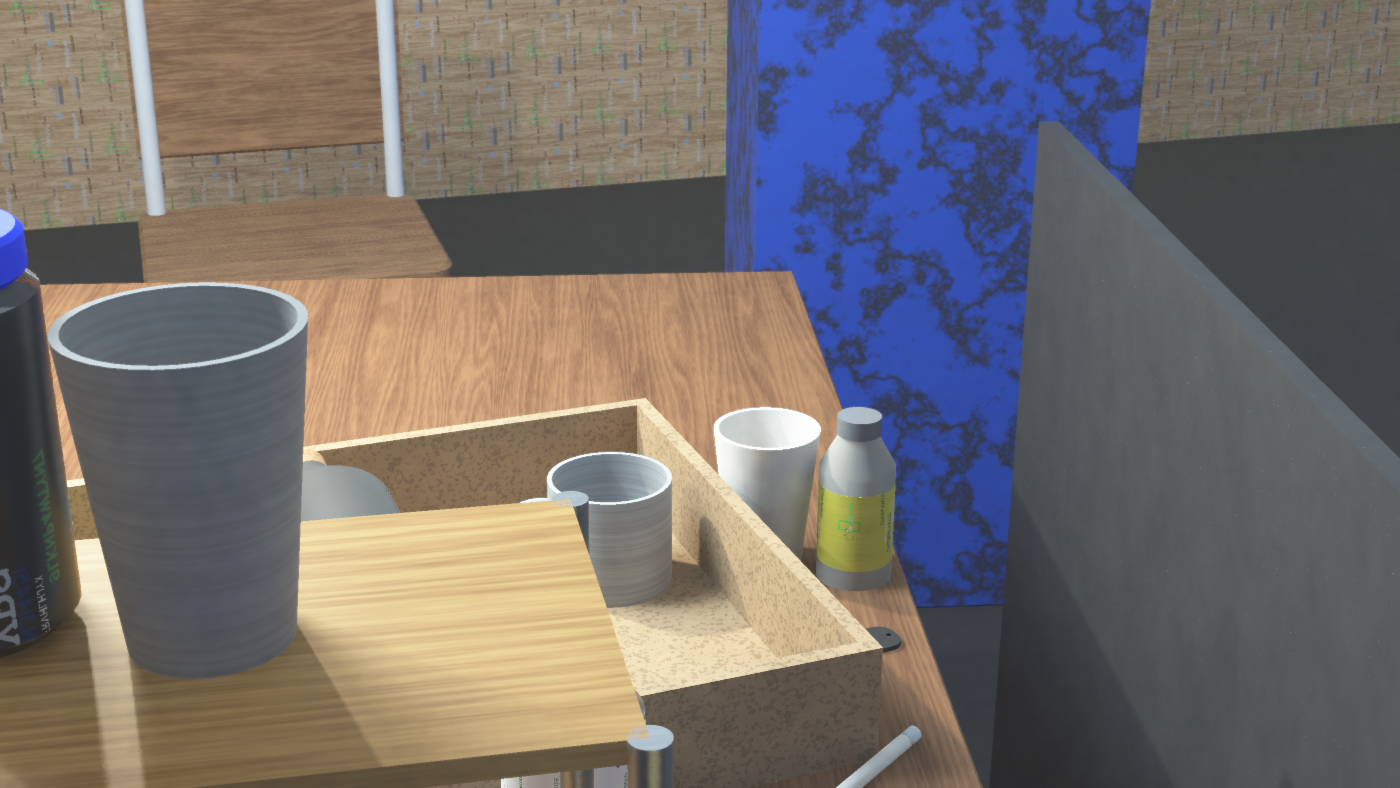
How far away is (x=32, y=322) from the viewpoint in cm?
56.5

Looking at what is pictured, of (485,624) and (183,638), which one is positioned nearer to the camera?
(183,638)

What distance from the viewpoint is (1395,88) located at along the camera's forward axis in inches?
213.58

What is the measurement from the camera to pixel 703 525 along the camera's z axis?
51.36 inches

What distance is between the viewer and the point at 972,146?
2496 mm

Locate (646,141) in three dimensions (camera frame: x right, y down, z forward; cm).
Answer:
(-13.7, -64.6, 481.6)

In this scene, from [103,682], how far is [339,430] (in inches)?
38.70

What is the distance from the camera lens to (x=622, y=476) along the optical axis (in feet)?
4.33

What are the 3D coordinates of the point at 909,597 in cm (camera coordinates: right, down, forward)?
(14.3, 13.9, 128.9)

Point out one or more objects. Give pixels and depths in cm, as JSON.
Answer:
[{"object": "cup", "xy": [771, 470], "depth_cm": 127.4}]

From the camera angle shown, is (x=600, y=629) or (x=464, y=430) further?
(x=464, y=430)

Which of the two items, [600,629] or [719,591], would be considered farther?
[719,591]

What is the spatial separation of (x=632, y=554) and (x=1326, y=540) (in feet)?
1.47

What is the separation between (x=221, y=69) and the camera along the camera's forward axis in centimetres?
294.5

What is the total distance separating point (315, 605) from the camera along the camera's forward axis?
0.62 meters

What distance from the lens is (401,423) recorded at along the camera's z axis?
61.56 inches

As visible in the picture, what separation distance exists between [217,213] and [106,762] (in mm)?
2566

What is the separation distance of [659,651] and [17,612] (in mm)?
667
